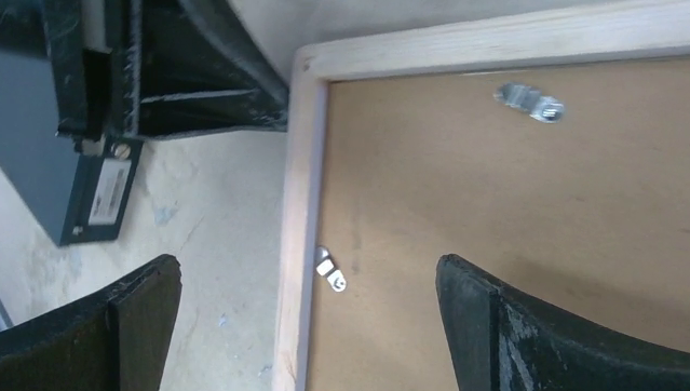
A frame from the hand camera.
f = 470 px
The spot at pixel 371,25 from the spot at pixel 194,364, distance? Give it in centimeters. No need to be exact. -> 23 centimeters
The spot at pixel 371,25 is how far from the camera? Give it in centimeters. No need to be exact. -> 22 centimeters
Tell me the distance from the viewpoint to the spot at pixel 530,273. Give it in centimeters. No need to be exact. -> 17 centimeters
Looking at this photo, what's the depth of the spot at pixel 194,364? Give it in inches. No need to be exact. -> 11 inches
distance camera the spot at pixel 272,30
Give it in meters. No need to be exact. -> 0.25 meters
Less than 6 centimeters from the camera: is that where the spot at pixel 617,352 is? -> No
